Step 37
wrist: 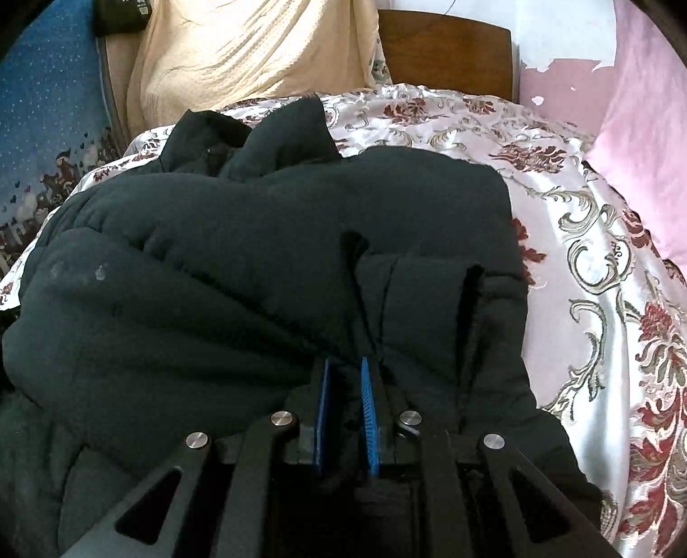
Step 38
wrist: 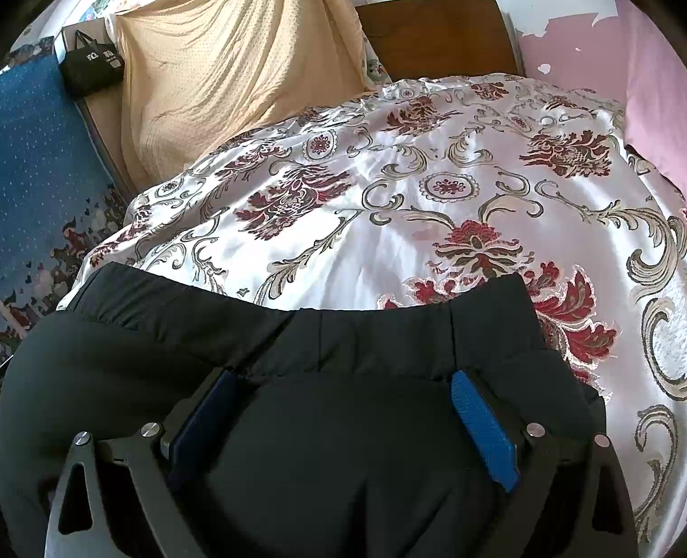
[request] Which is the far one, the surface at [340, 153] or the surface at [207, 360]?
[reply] The surface at [340, 153]
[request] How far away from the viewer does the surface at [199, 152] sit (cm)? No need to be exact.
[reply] 86 cm
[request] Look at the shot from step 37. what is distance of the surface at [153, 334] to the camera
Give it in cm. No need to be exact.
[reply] 10 cm
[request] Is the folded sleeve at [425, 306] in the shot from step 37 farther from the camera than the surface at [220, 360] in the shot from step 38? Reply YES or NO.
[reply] NO
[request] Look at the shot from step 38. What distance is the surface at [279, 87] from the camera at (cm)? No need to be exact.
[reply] 80 cm
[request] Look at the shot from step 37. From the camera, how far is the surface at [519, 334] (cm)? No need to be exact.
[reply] 11 cm
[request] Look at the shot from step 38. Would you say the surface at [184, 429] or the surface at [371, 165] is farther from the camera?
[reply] The surface at [371, 165]
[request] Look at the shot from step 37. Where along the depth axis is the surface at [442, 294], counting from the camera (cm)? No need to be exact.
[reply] 11 cm
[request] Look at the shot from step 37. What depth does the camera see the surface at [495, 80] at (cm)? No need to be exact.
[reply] 102 cm
